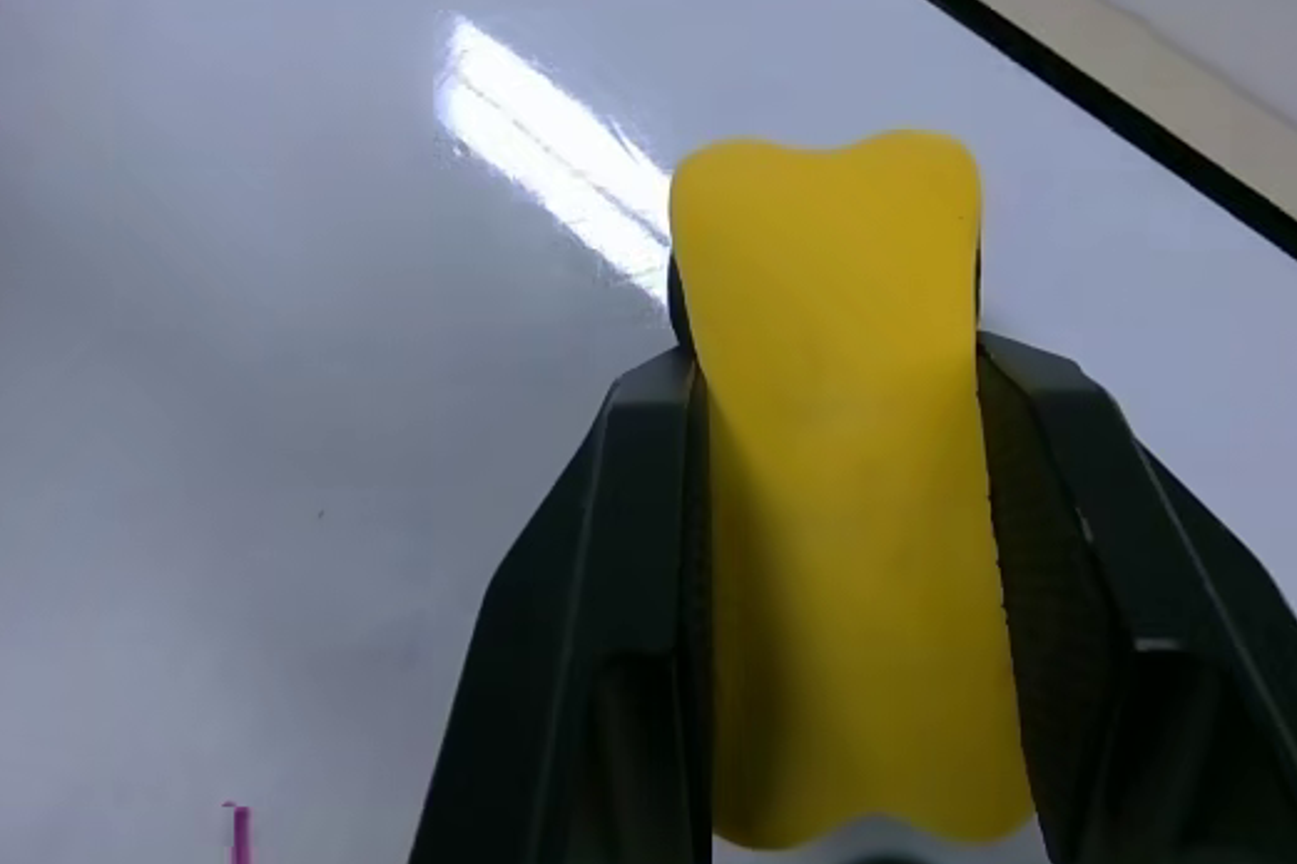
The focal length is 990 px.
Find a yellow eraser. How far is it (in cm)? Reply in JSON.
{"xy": [837, 486], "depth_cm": 8.8}
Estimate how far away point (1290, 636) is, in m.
0.06
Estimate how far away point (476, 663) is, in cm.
6.3
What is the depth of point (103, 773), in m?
0.11
